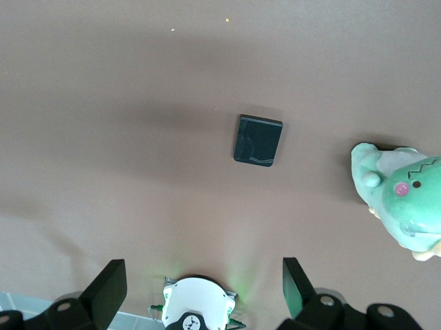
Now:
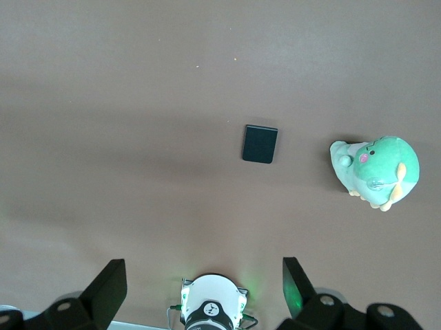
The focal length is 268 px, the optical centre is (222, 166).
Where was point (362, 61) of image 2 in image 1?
[421, 29]
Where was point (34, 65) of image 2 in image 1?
out of view
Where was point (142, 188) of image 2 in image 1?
[111, 183]
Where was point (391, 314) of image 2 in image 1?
on the gripper
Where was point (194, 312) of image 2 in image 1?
[173, 324]
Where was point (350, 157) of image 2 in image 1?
[380, 176]
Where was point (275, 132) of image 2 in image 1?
[279, 127]
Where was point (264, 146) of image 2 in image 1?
[264, 144]
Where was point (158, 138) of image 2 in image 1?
[125, 126]
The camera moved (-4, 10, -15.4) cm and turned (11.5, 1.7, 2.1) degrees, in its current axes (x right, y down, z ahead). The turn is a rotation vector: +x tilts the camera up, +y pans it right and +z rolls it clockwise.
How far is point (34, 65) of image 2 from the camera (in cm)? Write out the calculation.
In image 1: out of view, so can't triangulate
Estimated depth ≈ 61.1 cm
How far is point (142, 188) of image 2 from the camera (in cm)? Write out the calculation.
In image 1: (111, 183)
Lens distortion: small
With the camera's turn undone = (111, 183) rotated by (-11.5, -1.7, -2.1) degrees = (99, 244)
Shift in y = 244 - 188 = 56 px
Pixels from centre = 244 - 166 = 78 px
Depth = (focal length × move down - pixels from centre × move ahead) / shift = (268 × 10 - 78 × (-15.4)) / 56 = (2680 - (-1201.2)) / 56 = 3881.2 / 56 = 69.3 cm
